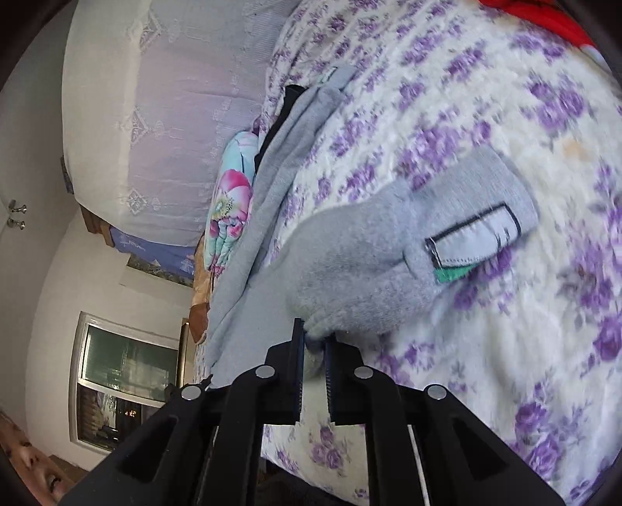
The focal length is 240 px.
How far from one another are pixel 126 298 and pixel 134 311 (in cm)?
13.1

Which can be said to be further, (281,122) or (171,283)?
(171,283)

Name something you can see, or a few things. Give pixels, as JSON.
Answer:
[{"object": "red cloth", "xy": [544, 19]}]

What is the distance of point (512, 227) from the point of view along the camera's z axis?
82mm

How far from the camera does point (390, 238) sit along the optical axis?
11.2 centimetres

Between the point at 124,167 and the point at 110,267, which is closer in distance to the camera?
the point at 124,167

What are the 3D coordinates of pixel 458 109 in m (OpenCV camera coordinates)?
(0.109, -0.116, 0.125)

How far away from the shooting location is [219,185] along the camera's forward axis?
743mm

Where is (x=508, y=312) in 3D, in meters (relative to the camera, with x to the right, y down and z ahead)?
(0.092, 0.022, 0.083)

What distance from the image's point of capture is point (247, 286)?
44.4 centimetres

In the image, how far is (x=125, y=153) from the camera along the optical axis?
2.565 ft

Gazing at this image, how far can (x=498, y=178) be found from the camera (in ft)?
0.290

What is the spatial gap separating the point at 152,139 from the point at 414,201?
111.4cm

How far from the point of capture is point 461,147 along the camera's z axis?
0.405 ft

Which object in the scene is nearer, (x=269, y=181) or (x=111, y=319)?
(x=269, y=181)

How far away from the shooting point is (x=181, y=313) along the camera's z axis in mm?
1844

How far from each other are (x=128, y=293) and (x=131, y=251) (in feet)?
1.208

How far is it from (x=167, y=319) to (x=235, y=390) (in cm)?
212.6
